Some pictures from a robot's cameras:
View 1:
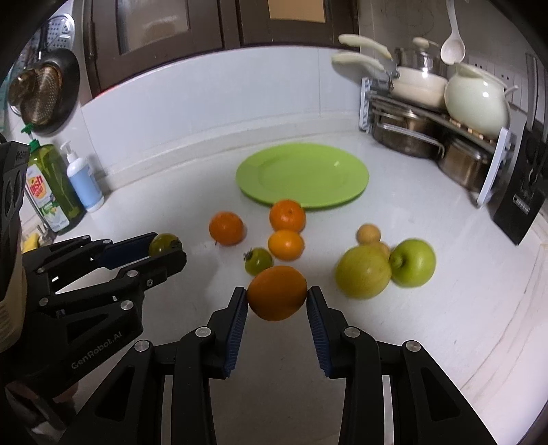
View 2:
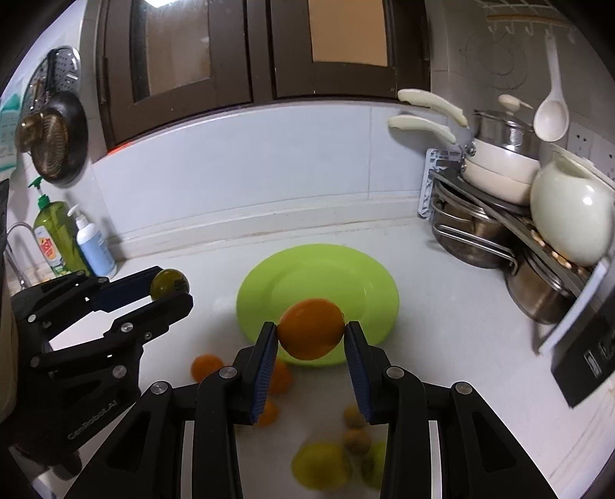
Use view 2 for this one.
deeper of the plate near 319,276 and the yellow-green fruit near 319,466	The plate
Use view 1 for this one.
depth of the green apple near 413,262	162 mm
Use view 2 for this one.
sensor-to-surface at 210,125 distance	338 mm
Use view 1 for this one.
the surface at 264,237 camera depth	253 mm
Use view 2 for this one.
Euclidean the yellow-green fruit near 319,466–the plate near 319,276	266 mm
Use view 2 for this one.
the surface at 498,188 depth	273 mm
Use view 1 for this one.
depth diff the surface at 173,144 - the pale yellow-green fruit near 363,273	262 mm
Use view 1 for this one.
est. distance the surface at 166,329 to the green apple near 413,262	242 mm
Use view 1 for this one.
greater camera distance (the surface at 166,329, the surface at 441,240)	The surface at 441,240
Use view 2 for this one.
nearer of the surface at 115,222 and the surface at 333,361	The surface at 333,361
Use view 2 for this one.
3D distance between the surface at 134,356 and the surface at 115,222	506 mm
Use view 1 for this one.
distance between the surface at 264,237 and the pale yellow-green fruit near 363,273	130 mm
